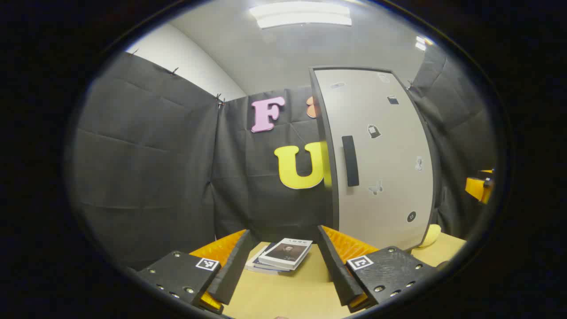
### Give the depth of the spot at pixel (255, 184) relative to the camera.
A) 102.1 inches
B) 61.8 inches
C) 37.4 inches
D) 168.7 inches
C

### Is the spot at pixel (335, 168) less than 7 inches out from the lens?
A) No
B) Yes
A

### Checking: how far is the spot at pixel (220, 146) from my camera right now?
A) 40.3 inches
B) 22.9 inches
A

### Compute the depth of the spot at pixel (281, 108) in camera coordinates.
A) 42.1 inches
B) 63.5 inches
A

